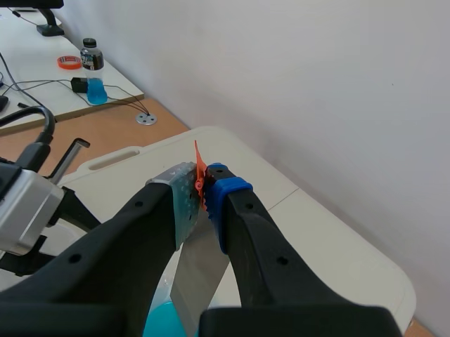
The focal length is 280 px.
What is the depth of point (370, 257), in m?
0.486
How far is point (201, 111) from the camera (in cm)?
93.0
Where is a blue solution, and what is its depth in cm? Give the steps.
Position in the image: (97, 96)
Edge pixels: (97, 78), (97, 104)
Apparent size = 104 - 78 = 26 px
True size: about 9.2 cm
Distance = focal length * true size / apparent size = 280 * 9.2 / 26 = 99.1 cm
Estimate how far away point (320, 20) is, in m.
0.553
